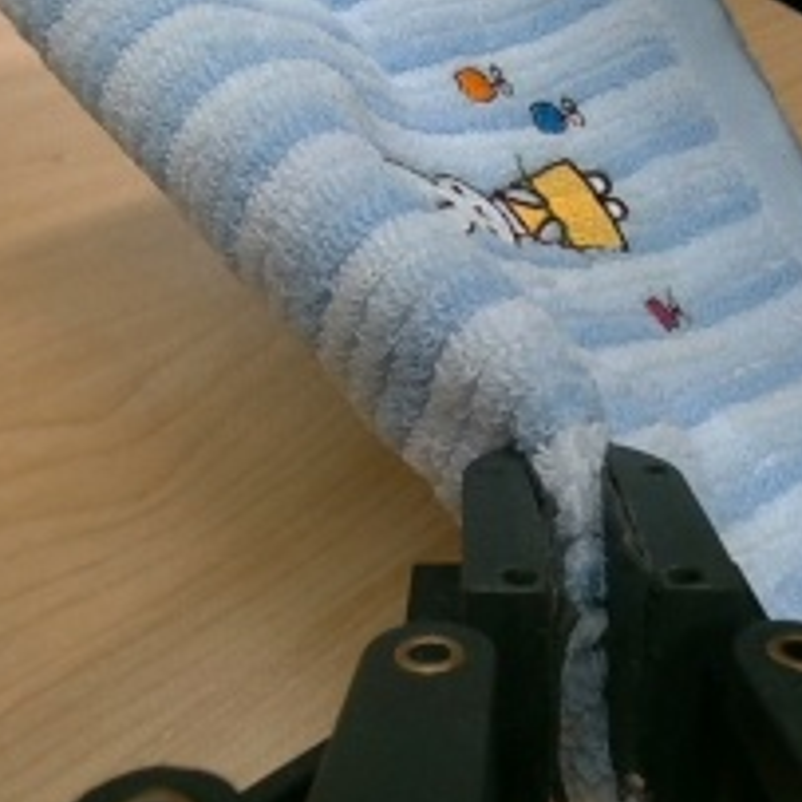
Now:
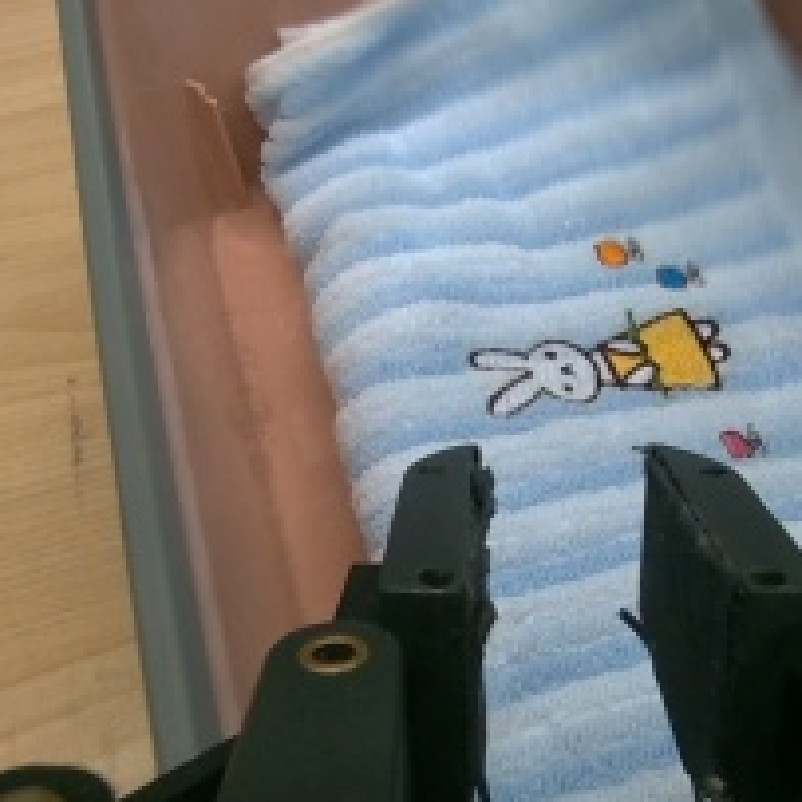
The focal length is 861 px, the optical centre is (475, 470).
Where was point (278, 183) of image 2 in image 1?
out of view
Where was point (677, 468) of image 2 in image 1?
on the gripper
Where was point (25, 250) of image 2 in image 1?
out of view
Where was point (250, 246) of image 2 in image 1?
out of view
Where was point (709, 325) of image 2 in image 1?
moved
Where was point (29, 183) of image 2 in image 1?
out of view
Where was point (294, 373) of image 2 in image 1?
out of view
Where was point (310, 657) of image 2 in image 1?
on the gripper
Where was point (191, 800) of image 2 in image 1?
on the gripper
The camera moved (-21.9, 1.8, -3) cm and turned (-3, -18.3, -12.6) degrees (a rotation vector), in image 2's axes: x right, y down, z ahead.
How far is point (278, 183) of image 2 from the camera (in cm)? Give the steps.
Same point in image 1: out of view, so can't triangulate
Depth ≈ 24.1 cm
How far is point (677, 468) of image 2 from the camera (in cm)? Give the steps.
Same point in image 1: it moves with the camera, so can't triangulate
Depth ≈ 9.7 cm
